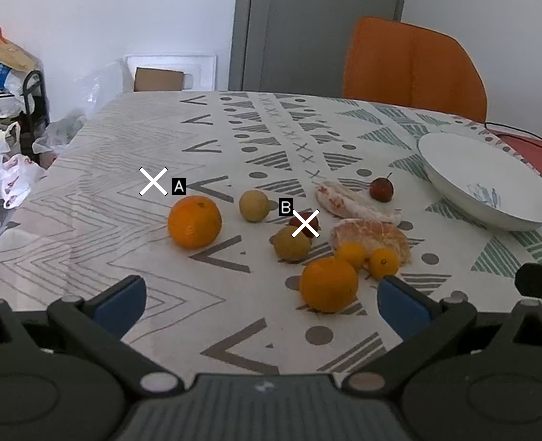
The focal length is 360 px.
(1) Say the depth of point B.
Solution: 0.9 feet
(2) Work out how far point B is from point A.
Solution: 0.5 feet
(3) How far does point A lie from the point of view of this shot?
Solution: 1.1 feet
